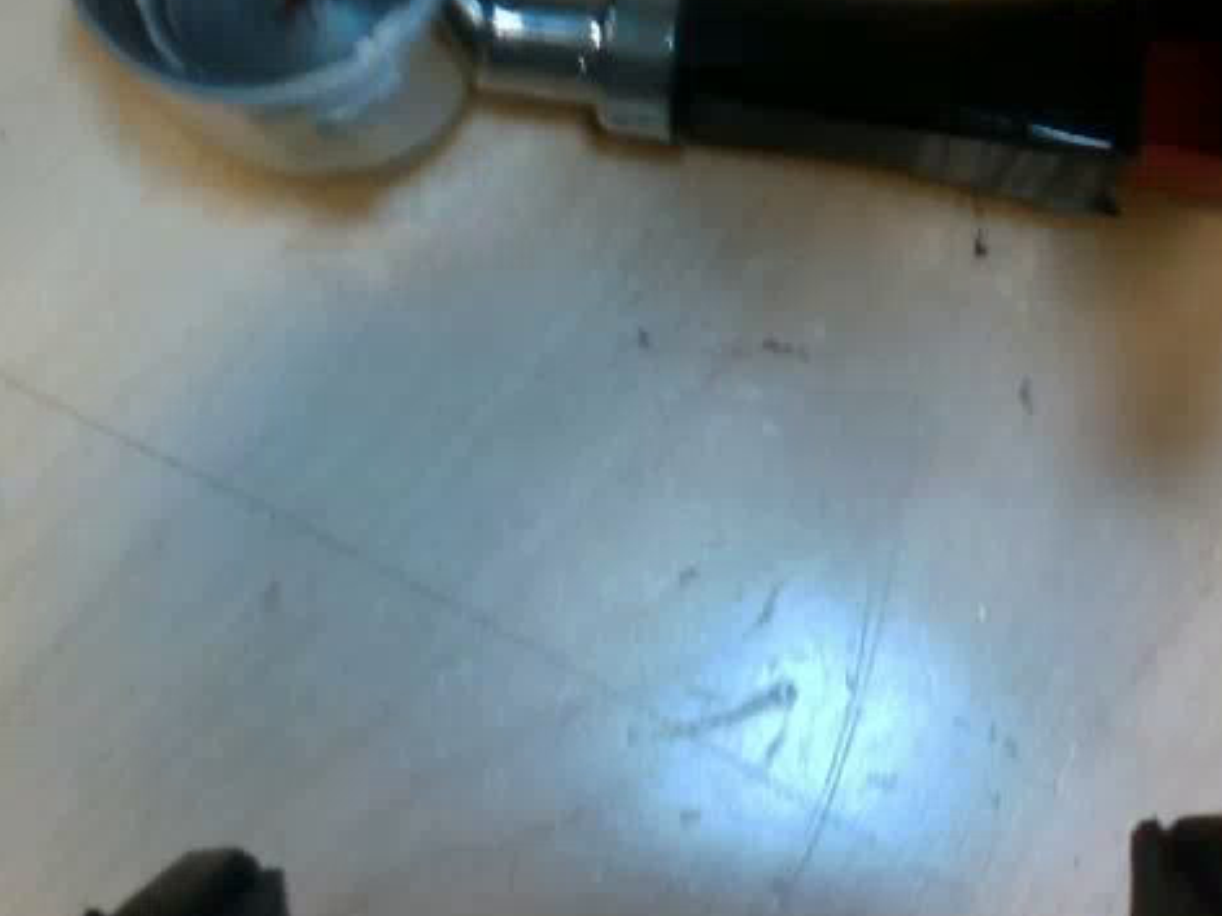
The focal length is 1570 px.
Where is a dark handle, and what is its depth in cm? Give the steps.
Pixel: (1002, 94)
Edge pixels: (674, 78), (1140, 107)
Size in pixels = sqrt((1140 - 674)^2 + (107 - 78)^2) = 467 px
Actual size ≈ 7.1 cm
Depth = focal length * actual size / size in pixels = 1570 * 7.1 / 467 = 23.9 cm
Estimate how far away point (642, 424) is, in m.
0.255
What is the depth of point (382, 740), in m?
0.246
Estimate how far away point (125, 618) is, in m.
0.248
